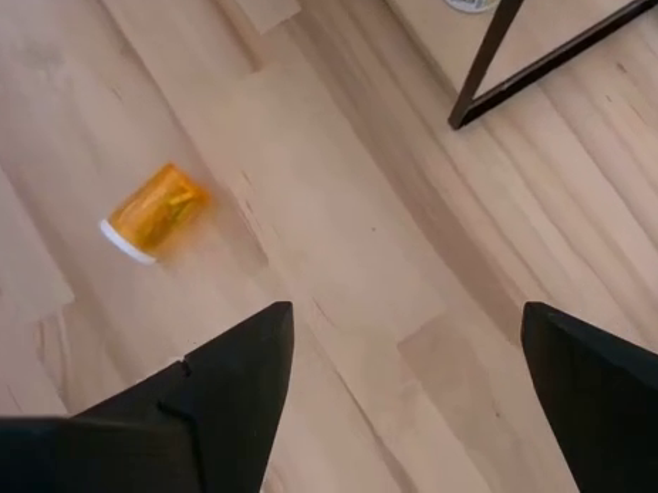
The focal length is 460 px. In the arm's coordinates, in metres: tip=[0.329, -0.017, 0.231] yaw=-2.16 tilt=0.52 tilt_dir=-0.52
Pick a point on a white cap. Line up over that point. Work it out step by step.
White cap: pixel (110, 232)
Going straight down, the gripper lands at: (398, 317)
Gap right in the picture ≈ -0.196 m
Gap up in the picture ≈ 0.057 m
Picture right, in the arm's axes = (cos(yaw), sin(yaw)) = (cos(-2.16), sin(-2.16)) = (-0.556, -0.831)
Picture up, in the arm's axes = (-sin(yaw), cos(yaw)) = (0.831, -0.556)
Move = gap right * picture right + gap up * picture up = -0.196 * (-0.556, -0.831) + 0.057 * (0.831, -0.556) = (0.156, 0.131) m
New position = tip + move = (0.329, -0.017) + (0.156, 0.131) = (0.485, 0.114) m
Distance to move = sqrt(0.156^2 + 0.131^2) = 0.204 m
Already lined up (within 0.02 m)? 0.204 >= 0.02, so no
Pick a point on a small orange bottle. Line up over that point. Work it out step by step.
Small orange bottle: pixel (166, 202)
Going straight down, the gripper lands at: (398, 317)
Gap right in the picture ≈ -0.165 m
Gap up in the picture ≈ 0.081 m
Picture right, in the arm's axes = (cos(yaw), sin(yaw)) = (cos(-2.16), sin(-2.16)) = (-0.556, -0.831)
Picture up, in the arm's axes = (-sin(yaw), cos(yaw)) = (0.831, -0.556)
Move = gap right * picture right + gap up * picture up = -0.165 * (-0.556, -0.831) + 0.081 * (0.831, -0.556) = (0.159, 0.092) m
New position = tip + move = (0.329, -0.017) + (0.159, 0.092) = (0.488, 0.075) m
Distance to move = sqrt(0.159^2 + 0.092^2) = 0.184 m
Already lined up (within 0.02 m)? 0.184 >= 0.02, so no
